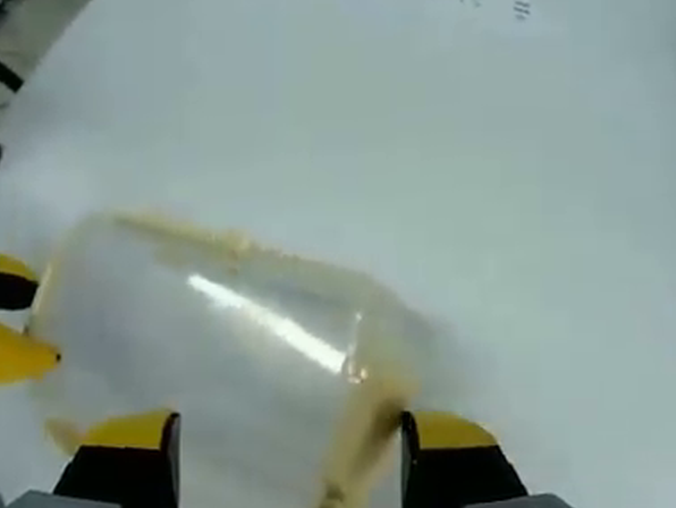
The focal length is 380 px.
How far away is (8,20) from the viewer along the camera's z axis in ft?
8.764

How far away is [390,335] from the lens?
18.7 cm

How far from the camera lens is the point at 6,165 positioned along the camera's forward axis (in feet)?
1.166

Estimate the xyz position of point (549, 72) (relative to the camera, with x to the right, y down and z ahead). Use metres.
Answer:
(0.153, -0.123, 0.214)

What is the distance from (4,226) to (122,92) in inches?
8.45

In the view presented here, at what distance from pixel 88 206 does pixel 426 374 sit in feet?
0.960

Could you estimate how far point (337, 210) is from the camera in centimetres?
21.8

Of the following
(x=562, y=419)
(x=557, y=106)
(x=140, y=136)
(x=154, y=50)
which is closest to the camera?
(x=562, y=419)

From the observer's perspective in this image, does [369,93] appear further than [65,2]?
No

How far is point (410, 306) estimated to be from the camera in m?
0.192

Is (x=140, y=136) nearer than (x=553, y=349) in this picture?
No

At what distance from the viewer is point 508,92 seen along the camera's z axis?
0.710ft

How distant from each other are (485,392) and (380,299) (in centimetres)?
7.4

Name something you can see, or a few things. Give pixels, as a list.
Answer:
- container [220,369]

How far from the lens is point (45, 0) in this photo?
2.815 metres

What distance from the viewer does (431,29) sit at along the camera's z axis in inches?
9.74

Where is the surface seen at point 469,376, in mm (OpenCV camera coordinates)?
(66, 61, 174)

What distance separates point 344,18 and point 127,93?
22.5cm
